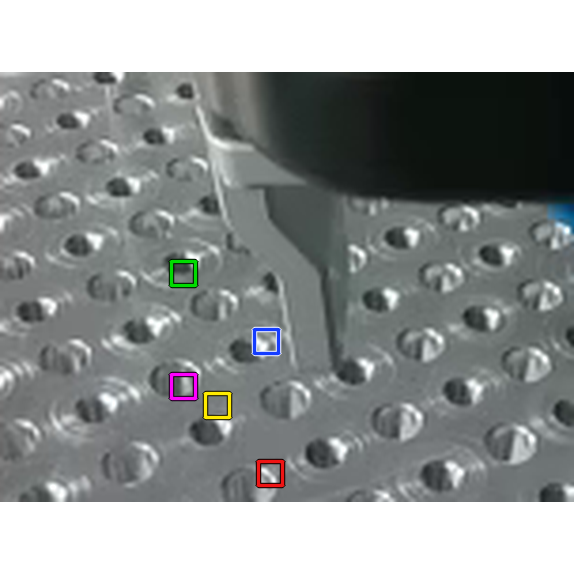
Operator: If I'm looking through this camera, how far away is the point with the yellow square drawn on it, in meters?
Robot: 0.20
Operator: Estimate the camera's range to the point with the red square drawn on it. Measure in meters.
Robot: 0.19
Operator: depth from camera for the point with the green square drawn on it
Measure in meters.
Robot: 0.23
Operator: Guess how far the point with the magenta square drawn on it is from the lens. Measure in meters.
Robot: 0.21
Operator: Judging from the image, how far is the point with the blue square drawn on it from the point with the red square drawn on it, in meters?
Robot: 0.03
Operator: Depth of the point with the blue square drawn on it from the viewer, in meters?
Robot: 0.21
